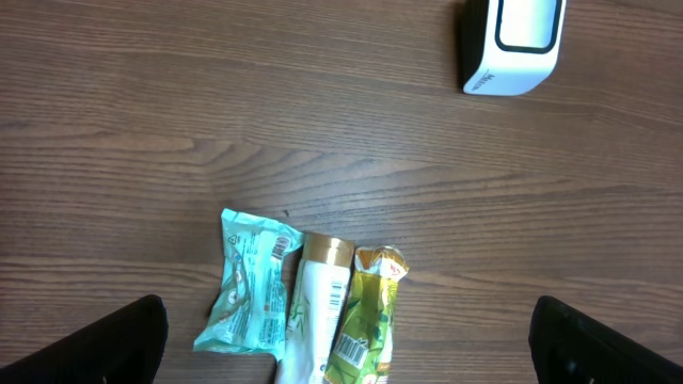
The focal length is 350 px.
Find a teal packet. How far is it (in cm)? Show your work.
Location: (245, 326)
Endpoints: (237, 353), (266, 218)
Size in the image = √((266 - 237)² + (353 - 218)²) = 138 px
Real size ≈ 12.3 cm
Distance from the camera = focal length · real size / size in the image = 350 · 12.3 / 138 = 31.2 cm
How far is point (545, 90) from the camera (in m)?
0.432
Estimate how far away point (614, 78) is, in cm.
45.5
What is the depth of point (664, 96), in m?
0.468
